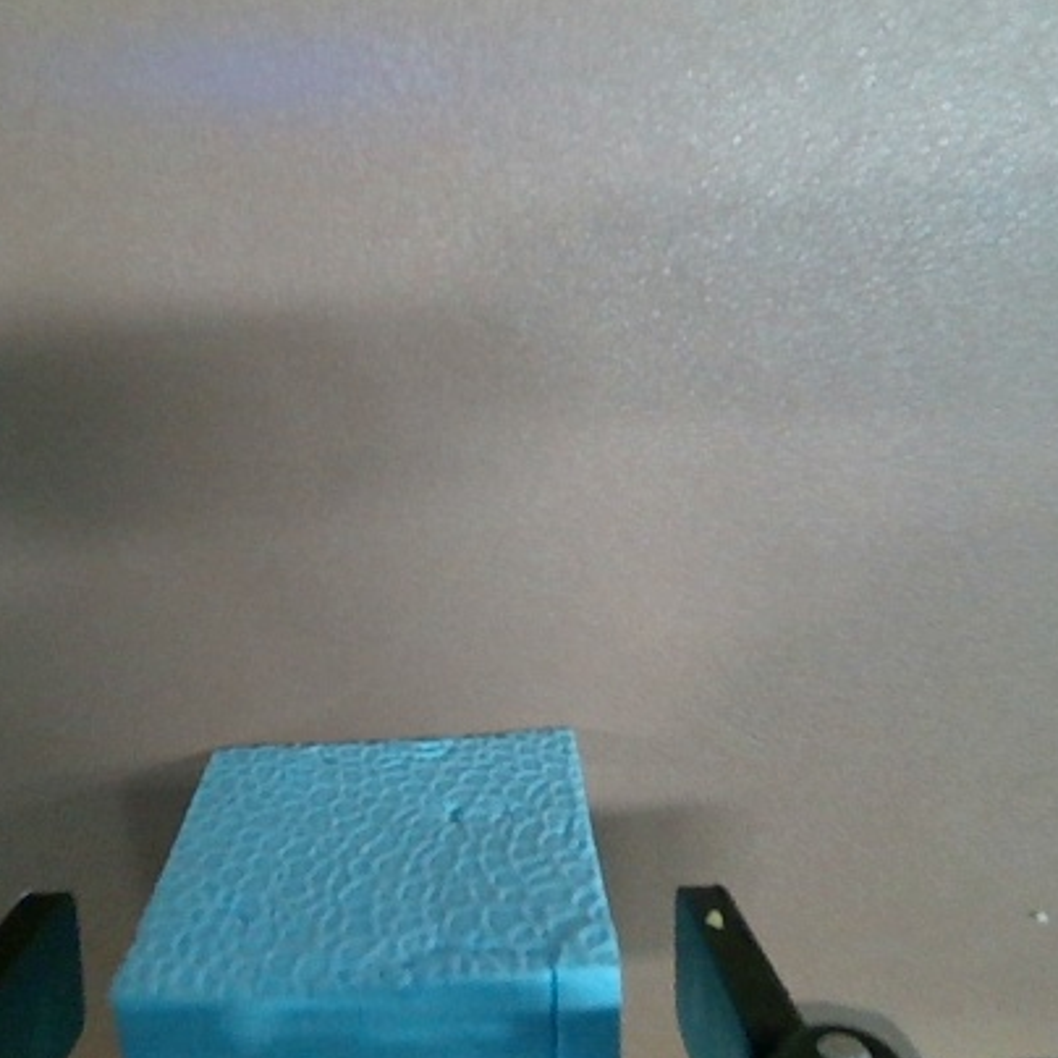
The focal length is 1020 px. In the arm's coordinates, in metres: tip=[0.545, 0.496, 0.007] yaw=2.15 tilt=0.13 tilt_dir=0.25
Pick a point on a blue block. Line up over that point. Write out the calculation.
Blue block: pixel (370, 936)
Spot straight below the gripper: (386, 872)
Offset right in the image: about 0.003 m
Offset up in the image: about 0.023 m (as if seen from straight overhead; perspective puts the point's pixel below the landing spot)
Image right, in the arm's axes = (cos(yaw), sin(yaw)) = (cos(2.15), sin(2.15)) = (-0.547, 0.837)
Image up, in the arm's axes = (-sin(yaw), cos(yaw)) = (-0.837, -0.547)
Move = offset right * image right + offset up * image up = 0.003 * (-0.547, 0.837) + 0.023 * (-0.837, -0.547) = (-0.021, -0.010) m
Target = tip + move = (0.545, 0.496) + (-0.021, -0.010) = (0.524, 0.486) m
Distance to move = sqrt((-0.021)^2 + (-0.010)^2) = 0.023 m
Lined up to begin with (within 0.02 m)? 0.023 >= 0.02, so no
